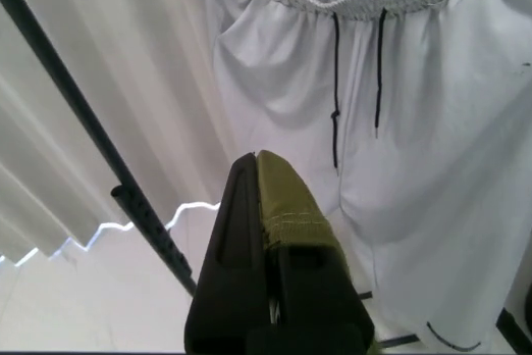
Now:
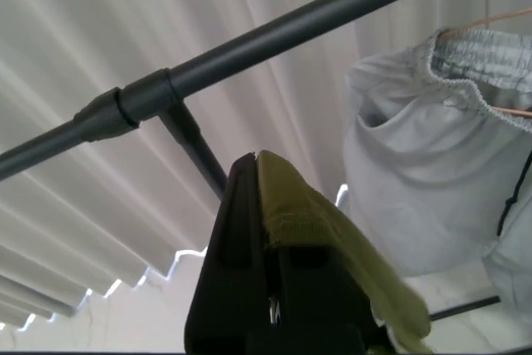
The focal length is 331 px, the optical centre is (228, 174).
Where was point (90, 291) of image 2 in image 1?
[2, 258]
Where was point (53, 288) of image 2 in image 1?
out of view
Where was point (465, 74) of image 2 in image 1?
out of view
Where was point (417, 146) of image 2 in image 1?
[262, 57]
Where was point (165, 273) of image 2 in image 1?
[84, 245]
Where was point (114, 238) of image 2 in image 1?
[32, 197]
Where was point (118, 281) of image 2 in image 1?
[35, 249]
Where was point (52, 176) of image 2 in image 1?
out of view
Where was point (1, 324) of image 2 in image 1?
out of view
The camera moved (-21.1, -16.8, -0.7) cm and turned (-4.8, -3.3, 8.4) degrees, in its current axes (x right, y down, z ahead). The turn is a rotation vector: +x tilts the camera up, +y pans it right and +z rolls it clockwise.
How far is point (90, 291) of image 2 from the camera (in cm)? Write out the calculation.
Match in image 1: (2, 258)
Lens distortion: small
Corrected for the turn = (2, 258) rotated by (4.8, 3.3, -8.4) degrees = (45, 255)
Disparity in x = 45 − 90 = -45 px
Pixels from centre = 45 − 228 = -183 px
Depth = (focal length × move right − pixels from centre × move ahead) / disparity = (331 × (-21.1) − (-183) × (-0.7)) / (-45) = (-6984.1 − 128.1) / (-45) = -7112.2 / (-45) = 158.0 cm
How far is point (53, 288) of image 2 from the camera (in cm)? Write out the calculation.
Match in image 1: out of view, so can't triangulate
Depth ≈ 149.1 cm
